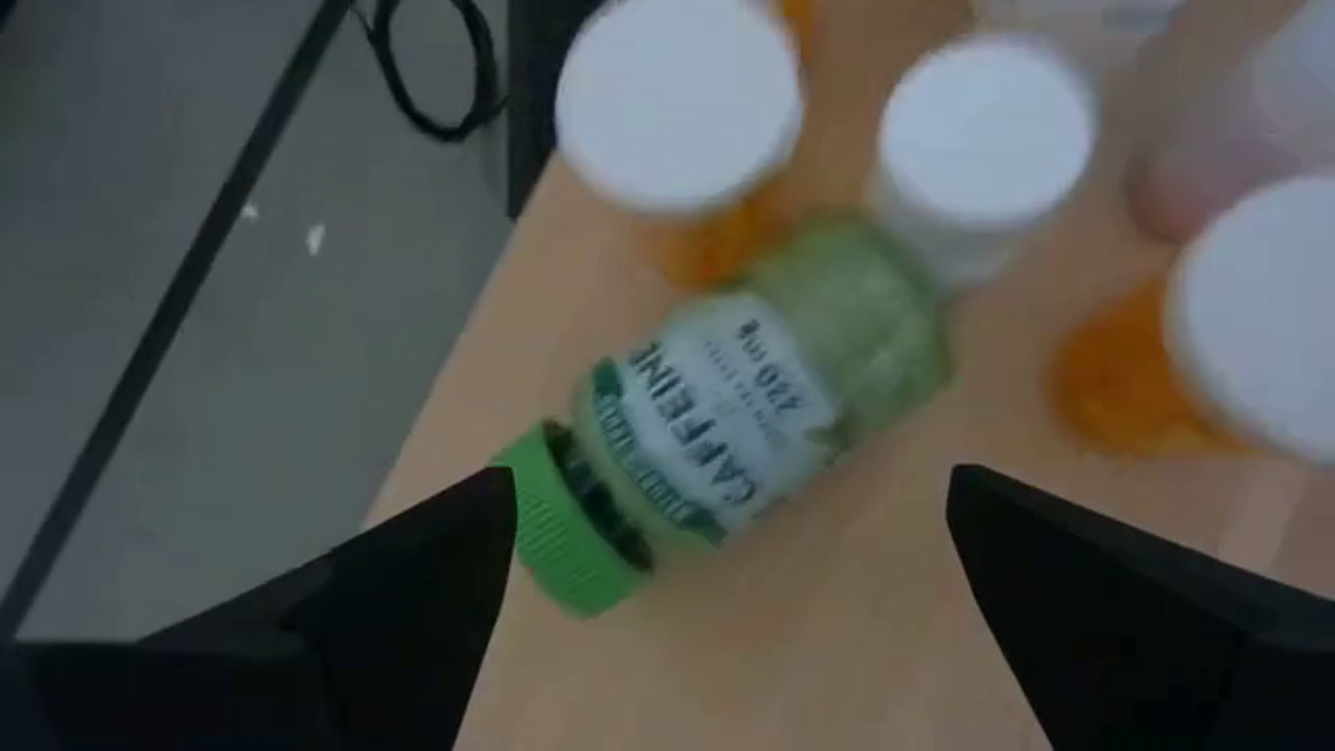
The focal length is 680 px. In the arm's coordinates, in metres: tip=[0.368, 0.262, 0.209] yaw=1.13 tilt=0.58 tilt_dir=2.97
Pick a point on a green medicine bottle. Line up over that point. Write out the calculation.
Green medicine bottle: at (735, 418)
Where the gripper would land: (741, 501)
Error right in the image: about 0.000 m
Error up in the image: about 0.014 m
Image right, in the arm's axes = (cos(yaw), sin(yaw)) = (cos(1.13), sin(1.13)) = (0.427, 0.904)
Image up, in the arm's axes = (-sin(yaw), cos(yaw)) = (-0.904, 0.427)
Move = error right * image right + error up * image up = 0.000 * (0.427, 0.904) + 0.014 * (-0.904, 0.427) = (-0.013, 0.006) m
New position = tip + move = (0.368, 0.262) + (-0.013, 0.006) = (0.355, 0.268) m
Distance to move = sqrt((-0.013)^2 + 0.006^2) = 0.014 m
Lined up to begin with (within 0.02 m)? 0.014 < 0.02, so yes
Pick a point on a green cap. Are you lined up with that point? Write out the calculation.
Green cap: at (564, 530)
Where the gripper would land: (741, 501)
Error right in the image: about -0.032 m
Error up in the image: about -0.005 m
Image right, in the arm's axes = (cos(yaw), sin(yaw)) = (cos(1.13), sin(1.13)) = (0.427, 0.904)
Image up, in the arm's axes = (-sin(yaw), cos(yaw)) = (-0.904, 0.427)
Move = error right * image right + error up * image up = -0.032 * (0.427, 0.904) + (-0.005) * (-0.904, 0.427) = (-0.009, -0.031) m
New position = tip + move = (0.368, 0.262) + (-0.009, -0.031) = (0.359, 0.231) m
Distance to move = sqrt((-0.009)^2 + (-0.031)^2) = 0.032 m
Lined up (within 0.02 m)? 0.032 >= 0.02, so no
